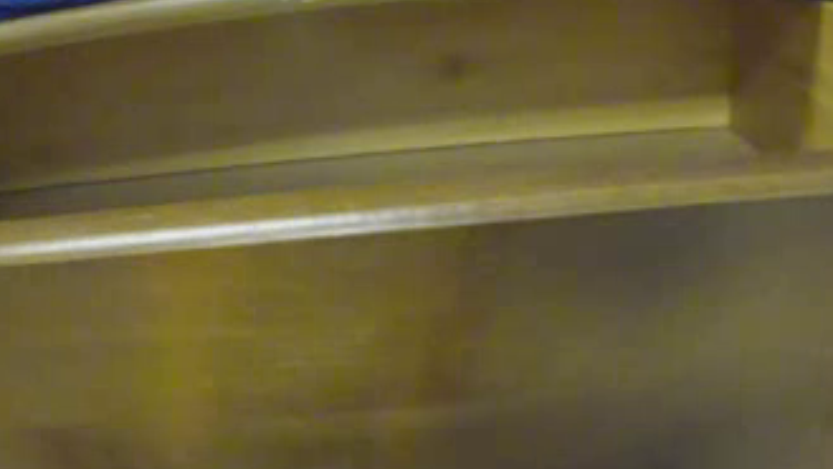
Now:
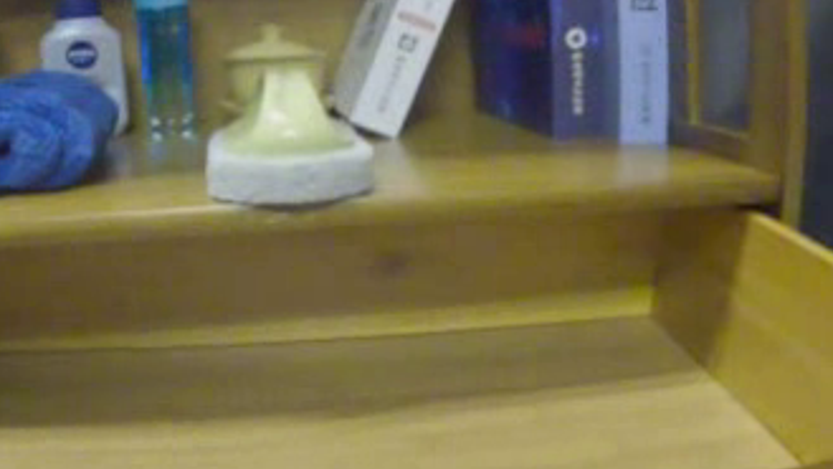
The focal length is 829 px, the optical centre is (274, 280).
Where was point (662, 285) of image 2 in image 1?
[739, 92]
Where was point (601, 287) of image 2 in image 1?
[675, 95]
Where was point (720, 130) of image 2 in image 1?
out of view
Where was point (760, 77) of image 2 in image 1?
out of view
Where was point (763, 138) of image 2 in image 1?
out of view
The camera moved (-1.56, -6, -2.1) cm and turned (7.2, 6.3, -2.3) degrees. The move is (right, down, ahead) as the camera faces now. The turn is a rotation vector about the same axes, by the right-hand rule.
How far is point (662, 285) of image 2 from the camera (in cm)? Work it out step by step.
In image 1: (739, 92)
Lens distortion: too large to triangulate
Estimated depth ≈ 46.8 cm
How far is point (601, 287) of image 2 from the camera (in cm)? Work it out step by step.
In image 1: (675, 95)
Lens distortion: too large to triangulate
Estimated depth ≈ 48.4 cm
